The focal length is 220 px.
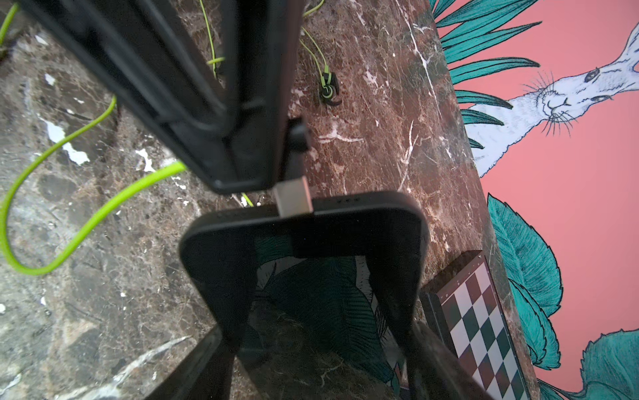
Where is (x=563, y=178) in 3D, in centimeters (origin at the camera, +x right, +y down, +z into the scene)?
(42.2, -4.3, 38.2)

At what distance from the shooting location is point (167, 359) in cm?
15.8

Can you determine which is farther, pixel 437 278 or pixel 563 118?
pixel 563 118

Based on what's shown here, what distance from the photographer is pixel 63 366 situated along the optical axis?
5.23 inches

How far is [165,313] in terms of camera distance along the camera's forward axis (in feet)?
0.530

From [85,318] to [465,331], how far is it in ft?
1.253

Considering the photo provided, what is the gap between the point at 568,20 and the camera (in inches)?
13.61

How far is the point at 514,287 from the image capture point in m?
0.467

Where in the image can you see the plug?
(293, 197)

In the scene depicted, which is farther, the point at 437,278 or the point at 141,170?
the point at 437,278

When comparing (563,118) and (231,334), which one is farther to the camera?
(563,118)

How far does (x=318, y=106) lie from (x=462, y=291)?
0.970ft

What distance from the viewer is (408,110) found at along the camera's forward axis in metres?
0.359

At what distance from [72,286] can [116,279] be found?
21 millimetres

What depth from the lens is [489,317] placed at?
326 mm

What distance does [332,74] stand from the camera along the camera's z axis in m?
0.267

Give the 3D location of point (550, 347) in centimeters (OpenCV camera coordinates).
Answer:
(45.8, 25.9, 43.6)

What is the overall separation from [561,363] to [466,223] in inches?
12.89
